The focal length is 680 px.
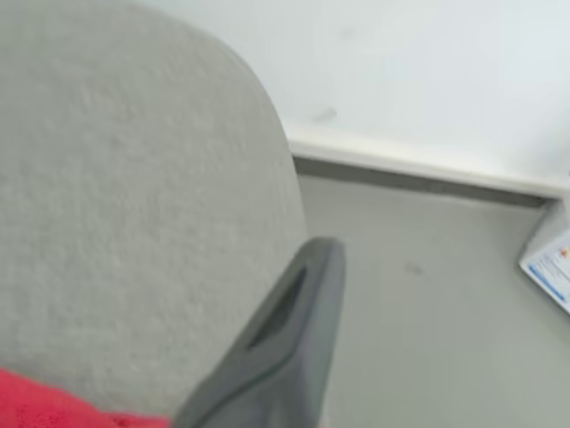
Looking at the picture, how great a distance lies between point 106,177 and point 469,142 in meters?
0.511

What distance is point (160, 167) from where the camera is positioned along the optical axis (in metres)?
0.324

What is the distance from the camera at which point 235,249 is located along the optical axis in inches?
12.51

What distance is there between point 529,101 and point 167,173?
1.567 feet

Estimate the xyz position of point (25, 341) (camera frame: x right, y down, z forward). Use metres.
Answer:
(-0.087, 0.044, 0.262)

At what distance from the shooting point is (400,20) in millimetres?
587

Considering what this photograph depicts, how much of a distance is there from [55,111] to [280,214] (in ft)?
0.342

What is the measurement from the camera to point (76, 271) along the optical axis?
283mm

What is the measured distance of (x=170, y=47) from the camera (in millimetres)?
370

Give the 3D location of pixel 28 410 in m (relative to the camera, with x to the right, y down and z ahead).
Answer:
(-0.076, 0.060, 0.231)

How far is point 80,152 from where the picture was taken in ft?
1.017

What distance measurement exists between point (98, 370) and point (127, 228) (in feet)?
0.202

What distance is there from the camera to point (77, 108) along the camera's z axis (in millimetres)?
322

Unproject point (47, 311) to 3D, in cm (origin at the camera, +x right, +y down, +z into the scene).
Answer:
(-8.2, 3.5, 27.0)

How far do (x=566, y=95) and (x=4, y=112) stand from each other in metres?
0.548

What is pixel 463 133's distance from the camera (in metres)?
0.721

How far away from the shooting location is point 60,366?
261 millimetres
